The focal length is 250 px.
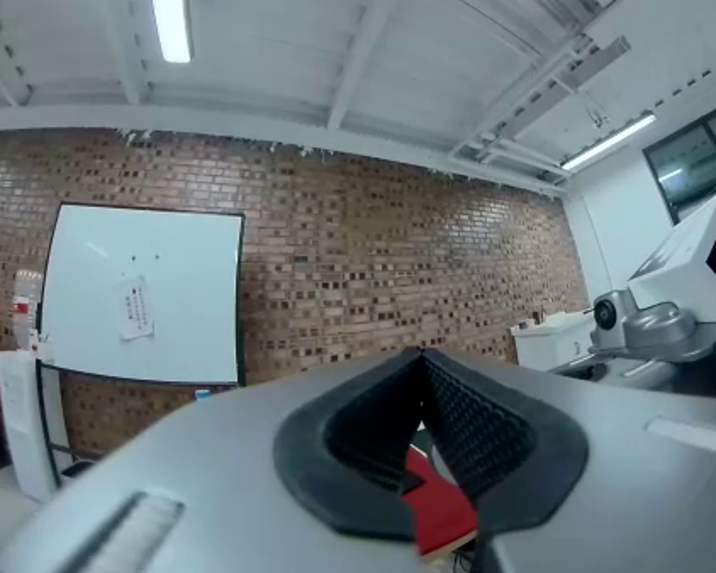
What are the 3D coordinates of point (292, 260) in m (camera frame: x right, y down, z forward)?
(-0.463, -0.176, 1.842)

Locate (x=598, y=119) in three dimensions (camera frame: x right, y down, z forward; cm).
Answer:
(245.3, -165.9, 152.2)

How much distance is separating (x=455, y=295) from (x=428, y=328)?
410mm

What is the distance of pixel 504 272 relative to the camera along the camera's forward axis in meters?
2.448

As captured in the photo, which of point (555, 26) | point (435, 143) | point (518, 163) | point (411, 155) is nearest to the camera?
point (555, 26)

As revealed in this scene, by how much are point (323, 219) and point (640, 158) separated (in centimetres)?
437.1

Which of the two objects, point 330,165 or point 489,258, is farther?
point 489,258

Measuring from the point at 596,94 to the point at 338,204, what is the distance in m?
3.055

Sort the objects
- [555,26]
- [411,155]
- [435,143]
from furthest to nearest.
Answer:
[435,143]
[411,155]
[555,26]

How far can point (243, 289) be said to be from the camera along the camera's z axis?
1.711 meters

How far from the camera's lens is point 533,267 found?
2.612 m

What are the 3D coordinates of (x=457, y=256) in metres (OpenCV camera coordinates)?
(0.932, -0.262, 2.291)

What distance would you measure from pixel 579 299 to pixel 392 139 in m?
3.359

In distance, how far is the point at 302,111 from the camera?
6.968ft

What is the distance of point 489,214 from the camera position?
2.534m

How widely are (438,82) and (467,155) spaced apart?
1141mm

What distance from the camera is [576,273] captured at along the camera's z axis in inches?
114.30

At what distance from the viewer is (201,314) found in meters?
1.344

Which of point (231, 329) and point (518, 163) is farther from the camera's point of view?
point (518, 163)

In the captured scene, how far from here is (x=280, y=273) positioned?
180.1 cm

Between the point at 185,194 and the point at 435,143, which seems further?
the point at 435,143

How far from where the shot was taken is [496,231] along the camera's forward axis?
2.520m

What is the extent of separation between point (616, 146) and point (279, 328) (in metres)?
4.765
